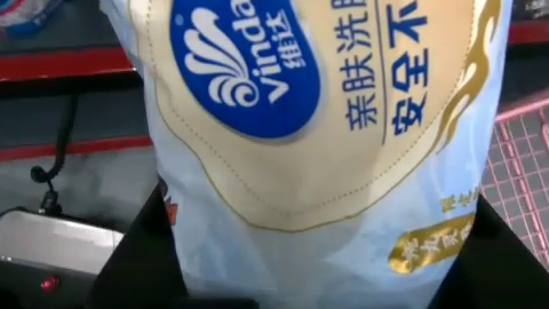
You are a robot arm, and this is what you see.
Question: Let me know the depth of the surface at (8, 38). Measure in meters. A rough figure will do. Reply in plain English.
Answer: The surface at (8, 38) sits about 0.52 meters away.

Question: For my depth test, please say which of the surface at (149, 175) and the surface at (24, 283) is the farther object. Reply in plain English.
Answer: The surface at (149, 175) is the farther one.

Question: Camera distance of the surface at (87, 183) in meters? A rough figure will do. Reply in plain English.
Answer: Around 0.94 meters.

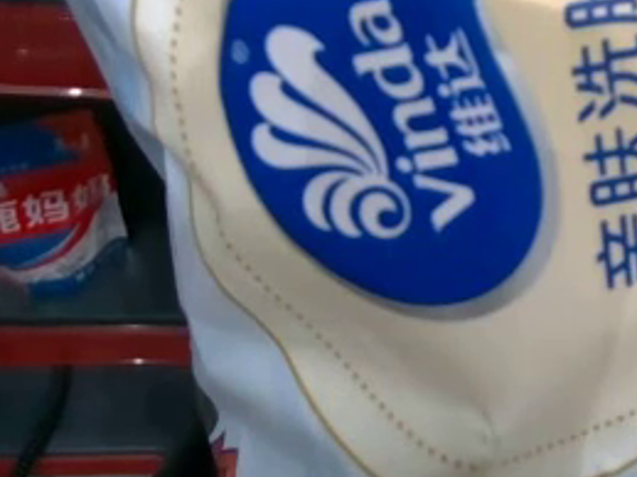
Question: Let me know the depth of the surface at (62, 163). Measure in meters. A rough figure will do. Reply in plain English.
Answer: The surface at (62, 163) sits about 0.64 meters away.

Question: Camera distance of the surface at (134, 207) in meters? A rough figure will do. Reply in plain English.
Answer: Around 0.74 meters.

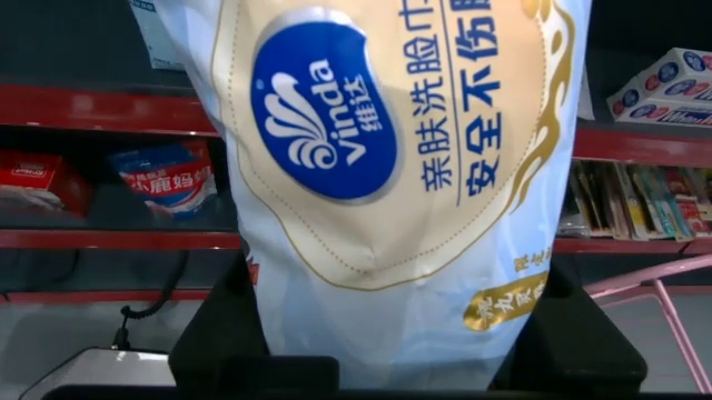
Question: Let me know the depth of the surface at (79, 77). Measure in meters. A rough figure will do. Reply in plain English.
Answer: The surface at (79, 77) sits about 0.33 meters away.

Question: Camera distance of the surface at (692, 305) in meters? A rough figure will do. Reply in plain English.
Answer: Around 1.29 meters.

